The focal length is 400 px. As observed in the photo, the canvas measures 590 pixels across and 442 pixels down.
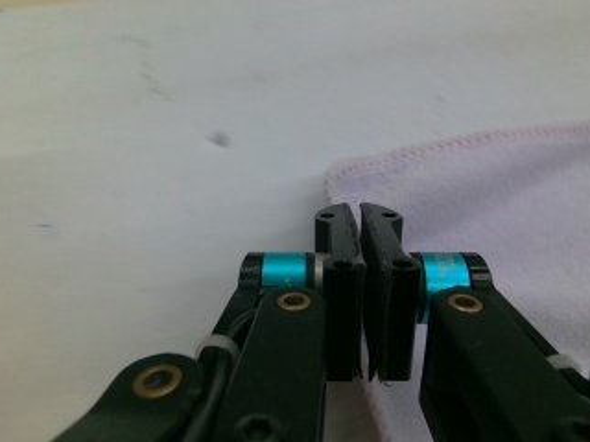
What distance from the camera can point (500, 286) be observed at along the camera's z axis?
9.5cm

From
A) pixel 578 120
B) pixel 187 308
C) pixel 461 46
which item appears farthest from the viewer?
pixel 461 46

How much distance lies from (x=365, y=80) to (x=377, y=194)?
63 mm

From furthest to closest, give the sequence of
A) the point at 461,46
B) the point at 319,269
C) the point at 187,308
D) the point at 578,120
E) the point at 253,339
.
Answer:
the point at 461,46 → the point at 578,120 → the point at 187,308 → the point at 319,269 → the point at 253,339

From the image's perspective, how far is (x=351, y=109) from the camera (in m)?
0.15

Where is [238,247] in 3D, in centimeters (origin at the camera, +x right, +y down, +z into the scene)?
(-1.6, 0.8, 11.8)

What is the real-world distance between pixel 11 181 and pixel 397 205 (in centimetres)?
11.9

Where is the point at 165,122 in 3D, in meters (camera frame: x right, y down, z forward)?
(-0.046, -0.035, 0.143)

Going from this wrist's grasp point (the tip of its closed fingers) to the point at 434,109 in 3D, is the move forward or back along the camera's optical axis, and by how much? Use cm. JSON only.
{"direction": "forward", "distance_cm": 3.5}

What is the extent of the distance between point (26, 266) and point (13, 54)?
9.6 centimetres

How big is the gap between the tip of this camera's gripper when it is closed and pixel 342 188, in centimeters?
1.8

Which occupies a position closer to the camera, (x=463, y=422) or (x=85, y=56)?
(x=463, y=422)

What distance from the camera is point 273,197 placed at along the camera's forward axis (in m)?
0.13

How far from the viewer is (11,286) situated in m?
0.11

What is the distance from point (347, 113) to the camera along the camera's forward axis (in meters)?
0.14

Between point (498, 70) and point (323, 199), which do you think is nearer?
point (323, 199)

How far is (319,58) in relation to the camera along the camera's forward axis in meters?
0.16

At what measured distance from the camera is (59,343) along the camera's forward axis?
104mm

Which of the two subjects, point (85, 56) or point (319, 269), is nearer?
point (319, 269)

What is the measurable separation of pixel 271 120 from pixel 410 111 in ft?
0.17

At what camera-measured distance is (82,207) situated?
124 millimetres

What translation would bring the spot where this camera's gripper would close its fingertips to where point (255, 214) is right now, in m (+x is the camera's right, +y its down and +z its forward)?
(-0.028, -0.008, 0.012)

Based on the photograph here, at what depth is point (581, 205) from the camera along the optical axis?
125mm

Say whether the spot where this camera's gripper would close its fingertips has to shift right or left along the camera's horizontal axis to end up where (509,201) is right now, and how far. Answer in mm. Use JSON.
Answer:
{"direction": "right", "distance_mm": 54}

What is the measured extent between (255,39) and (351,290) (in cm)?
12.9

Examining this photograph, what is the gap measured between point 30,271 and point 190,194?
48 mm

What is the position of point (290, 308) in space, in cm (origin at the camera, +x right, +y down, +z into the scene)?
(-0.1, 1.5, 6.9)
